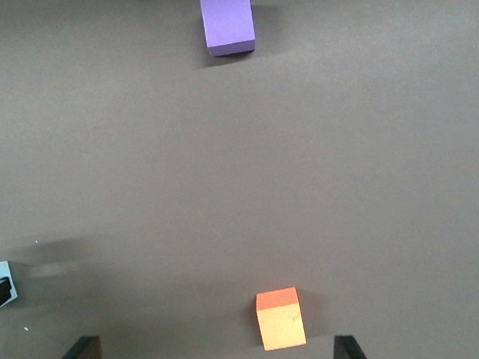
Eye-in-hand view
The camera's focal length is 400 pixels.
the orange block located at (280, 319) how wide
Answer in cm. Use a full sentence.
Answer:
To fit around the orange block located at (280, 319), the fingers should spread 6.3 cm.
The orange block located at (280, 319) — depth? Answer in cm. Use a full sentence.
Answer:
The depth of the orange block located at (280, 319) is 57.7 cm.
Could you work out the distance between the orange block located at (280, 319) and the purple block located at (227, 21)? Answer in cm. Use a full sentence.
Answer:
The distance from the orange block located at (280, 319) to the purple block located at (227, 21) is 41.4 cm.
